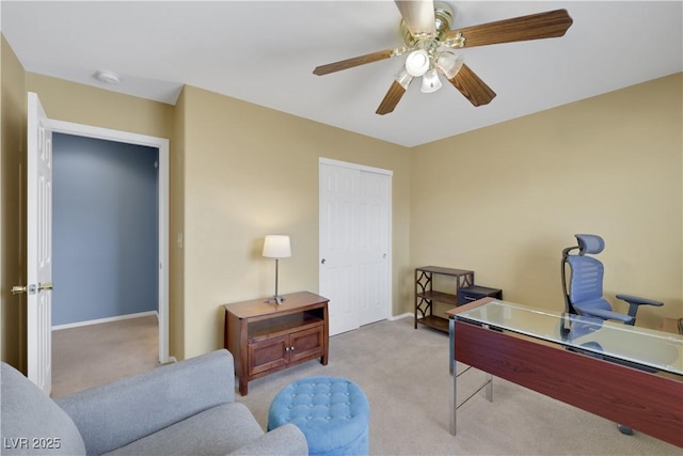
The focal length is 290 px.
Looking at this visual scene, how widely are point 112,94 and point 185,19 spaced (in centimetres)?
141

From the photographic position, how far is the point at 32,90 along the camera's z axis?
223 cm

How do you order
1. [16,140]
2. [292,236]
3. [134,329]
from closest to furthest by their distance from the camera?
1. [16,140]
2. [292,236]
3. [134,329]

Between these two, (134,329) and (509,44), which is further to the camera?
(134,329)

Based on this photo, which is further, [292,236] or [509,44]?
[292,236]

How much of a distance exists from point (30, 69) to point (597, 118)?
15.5 feet

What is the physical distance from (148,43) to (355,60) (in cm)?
139

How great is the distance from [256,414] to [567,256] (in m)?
2.72

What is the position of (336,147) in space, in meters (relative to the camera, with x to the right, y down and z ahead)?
(-0.06, -0.98, 3.50)

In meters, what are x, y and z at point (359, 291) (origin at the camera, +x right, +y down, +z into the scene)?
(0.23, 0.84, 3.82)

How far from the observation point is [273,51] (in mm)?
1955

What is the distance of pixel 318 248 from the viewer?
3.34 meters

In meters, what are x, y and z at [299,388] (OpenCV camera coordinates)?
(-0.25, 0.94, 1.68)

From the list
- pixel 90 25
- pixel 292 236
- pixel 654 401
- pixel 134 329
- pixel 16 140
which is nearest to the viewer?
pixel 654 401

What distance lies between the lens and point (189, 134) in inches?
96.7

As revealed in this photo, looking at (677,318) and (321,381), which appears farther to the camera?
(677,318)

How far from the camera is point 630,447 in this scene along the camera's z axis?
1.75 m

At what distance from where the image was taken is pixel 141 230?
4.24 metres

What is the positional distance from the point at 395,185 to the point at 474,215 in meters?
1.15

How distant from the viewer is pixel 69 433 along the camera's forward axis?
1007 mm

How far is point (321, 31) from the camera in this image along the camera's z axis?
5.71 feet

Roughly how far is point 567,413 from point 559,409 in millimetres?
53

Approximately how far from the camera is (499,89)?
2.48 m
